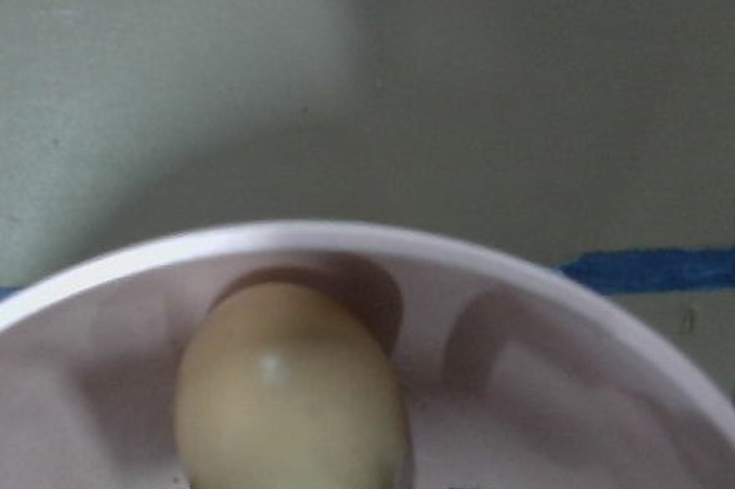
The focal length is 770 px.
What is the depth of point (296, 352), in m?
0.146
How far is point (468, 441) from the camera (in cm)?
16.9
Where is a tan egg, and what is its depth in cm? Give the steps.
Pixel: (288, 419)
Edge pixels: (179, 369), (400, 479)
Span in pixels = √((400 − 179)² + (479 − 369)²) = 247 px
Actual span ≈ 4.8 cm
Distance = focal length × actual span / span in pixels = 770 × 4.8 / 247 = 15.0 cm
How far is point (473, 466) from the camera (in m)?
0.170
